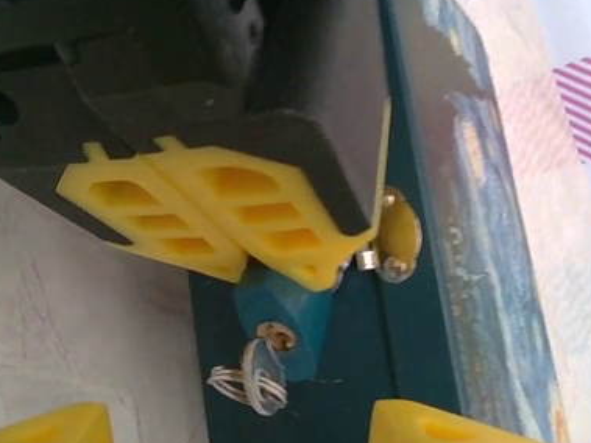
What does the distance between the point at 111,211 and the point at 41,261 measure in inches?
3.74

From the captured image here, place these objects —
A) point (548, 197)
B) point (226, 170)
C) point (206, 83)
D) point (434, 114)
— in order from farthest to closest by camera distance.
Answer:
point (548, 197) → point (434, 114) → point (226, 170) → point (206, 83)

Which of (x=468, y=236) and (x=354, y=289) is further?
(x=468, y=236)

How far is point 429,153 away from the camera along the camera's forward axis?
0.16m

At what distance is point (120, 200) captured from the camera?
0.316 ft

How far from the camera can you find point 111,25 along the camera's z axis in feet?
0.20

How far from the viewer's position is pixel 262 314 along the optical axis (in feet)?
0.40

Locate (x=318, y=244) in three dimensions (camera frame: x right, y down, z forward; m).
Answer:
(0.004, 0.004, 0.105)

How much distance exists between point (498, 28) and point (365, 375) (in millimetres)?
398

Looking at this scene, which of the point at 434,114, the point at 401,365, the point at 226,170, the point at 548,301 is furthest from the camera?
the point at 548,301

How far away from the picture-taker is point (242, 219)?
0.319ft

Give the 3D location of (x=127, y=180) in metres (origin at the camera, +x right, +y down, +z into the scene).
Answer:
(-0.027, -0.007, 0.095)

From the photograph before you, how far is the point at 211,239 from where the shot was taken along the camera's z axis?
0.353ft

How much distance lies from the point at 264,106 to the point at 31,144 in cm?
3.5

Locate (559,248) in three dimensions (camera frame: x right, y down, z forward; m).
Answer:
(0.191, 0.019, 0.469)

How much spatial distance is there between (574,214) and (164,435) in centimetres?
41.1

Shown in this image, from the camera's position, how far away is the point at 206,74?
0.06m

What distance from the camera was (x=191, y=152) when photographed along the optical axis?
0.08 m

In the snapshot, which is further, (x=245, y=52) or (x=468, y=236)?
(x=468, y=236)

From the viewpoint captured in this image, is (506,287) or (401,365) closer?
(401,365)

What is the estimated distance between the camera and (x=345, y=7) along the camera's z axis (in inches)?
3.47

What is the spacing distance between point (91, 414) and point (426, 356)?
85 millimetres

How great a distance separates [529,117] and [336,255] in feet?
1.37
